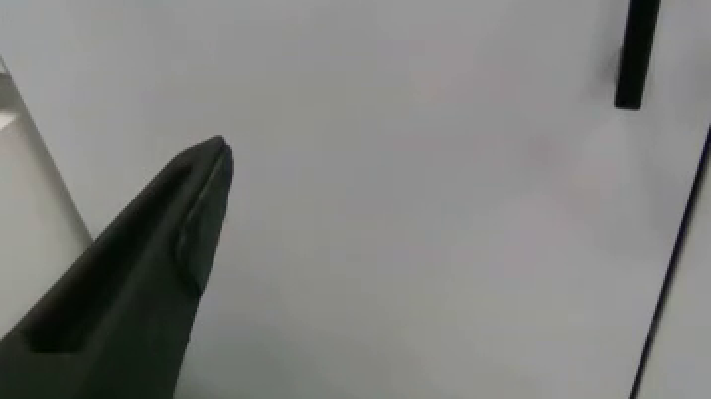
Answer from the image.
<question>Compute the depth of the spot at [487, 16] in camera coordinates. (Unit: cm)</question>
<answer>26.9</answer>
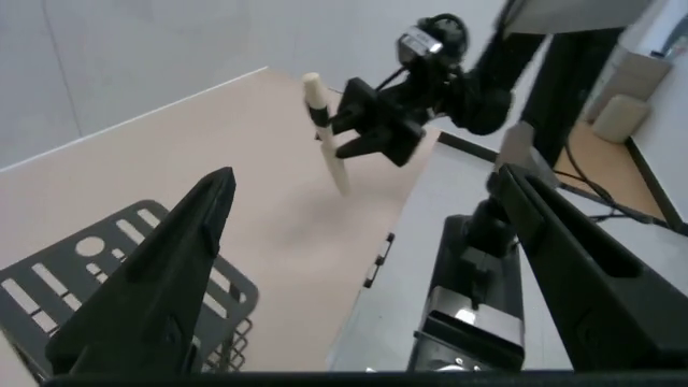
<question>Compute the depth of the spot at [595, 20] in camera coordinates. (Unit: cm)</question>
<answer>36.6</answer>
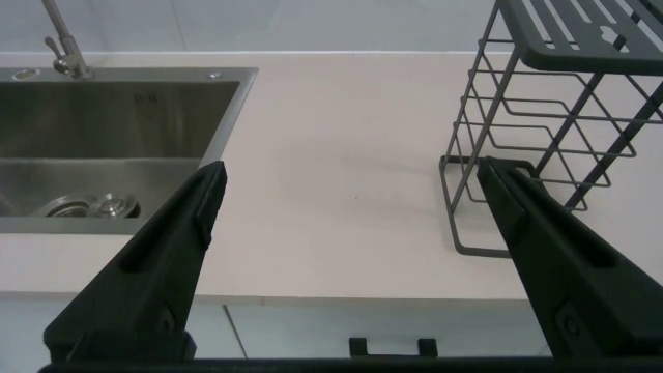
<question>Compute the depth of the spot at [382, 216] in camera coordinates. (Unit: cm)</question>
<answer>37.7</answer>
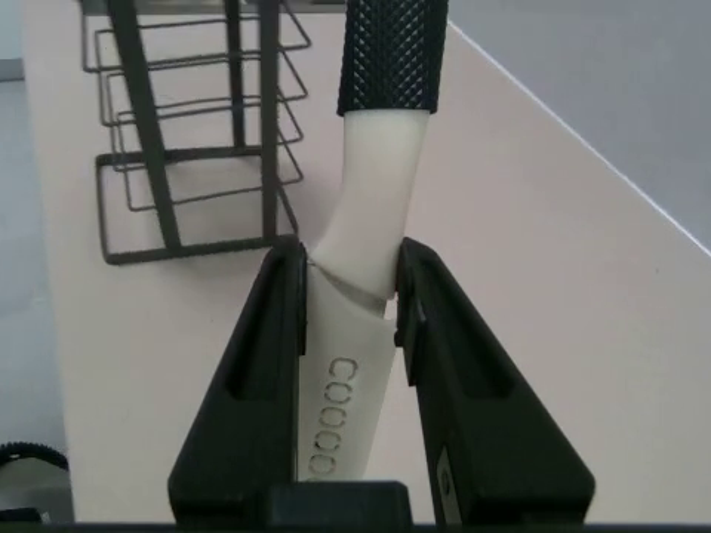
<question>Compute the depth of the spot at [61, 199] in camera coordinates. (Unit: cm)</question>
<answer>35.5</answer>
